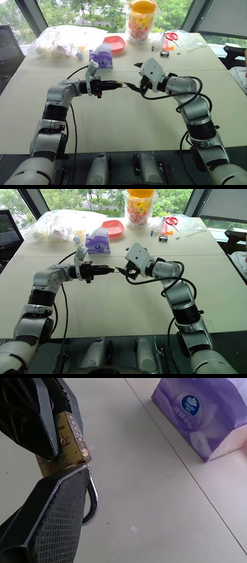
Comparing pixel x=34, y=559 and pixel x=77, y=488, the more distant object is pixel x=77, y=488.
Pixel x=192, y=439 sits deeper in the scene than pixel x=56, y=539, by 25.7 cm.
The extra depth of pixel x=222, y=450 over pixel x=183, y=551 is 8.6 cm.
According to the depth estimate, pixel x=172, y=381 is 33.0 cm from the camera.
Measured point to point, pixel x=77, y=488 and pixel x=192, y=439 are 26.4 cm apart.
